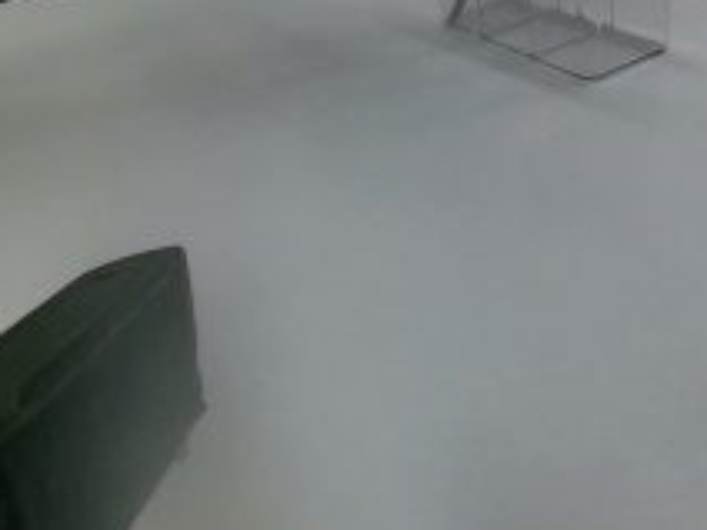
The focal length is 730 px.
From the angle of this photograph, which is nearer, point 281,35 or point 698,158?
point 698,158

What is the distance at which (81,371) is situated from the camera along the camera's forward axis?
0.233ft

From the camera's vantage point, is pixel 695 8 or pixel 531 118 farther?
pixel 695 8

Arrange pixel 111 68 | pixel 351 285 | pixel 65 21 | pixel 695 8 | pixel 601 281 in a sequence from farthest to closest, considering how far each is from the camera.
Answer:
pixel 65 21
pixel 111 68
pixel 695 8
pixel 351 285
pixel 601 281

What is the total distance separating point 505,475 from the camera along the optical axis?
0.173 meters

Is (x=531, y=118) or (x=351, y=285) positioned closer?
(x=351, y=285)

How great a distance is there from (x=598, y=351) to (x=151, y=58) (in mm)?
343

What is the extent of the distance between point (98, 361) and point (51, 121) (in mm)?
354

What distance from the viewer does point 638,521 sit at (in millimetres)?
155

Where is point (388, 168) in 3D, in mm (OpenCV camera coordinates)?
(15, -40, 298)

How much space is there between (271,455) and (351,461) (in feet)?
0.071

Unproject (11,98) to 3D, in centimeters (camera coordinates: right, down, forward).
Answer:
(-18.4, -9.2, 42.6)

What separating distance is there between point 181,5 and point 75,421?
0.502 m

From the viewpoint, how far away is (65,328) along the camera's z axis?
0.075 meters

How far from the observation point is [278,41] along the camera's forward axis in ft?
1.426

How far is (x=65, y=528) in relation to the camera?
6.9 centimetres

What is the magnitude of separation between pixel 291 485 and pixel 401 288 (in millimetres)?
75

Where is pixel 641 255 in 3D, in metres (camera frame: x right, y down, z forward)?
(0.094, -0.003, 0.225)

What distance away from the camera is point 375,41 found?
0.412 metres

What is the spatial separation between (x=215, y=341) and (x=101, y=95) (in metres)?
0.228

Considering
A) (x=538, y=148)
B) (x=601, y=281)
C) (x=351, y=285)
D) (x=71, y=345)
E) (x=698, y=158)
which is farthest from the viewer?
(x=538, y=148)

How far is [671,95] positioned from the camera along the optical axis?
305 millimetres

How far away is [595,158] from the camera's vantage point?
0.905 feet
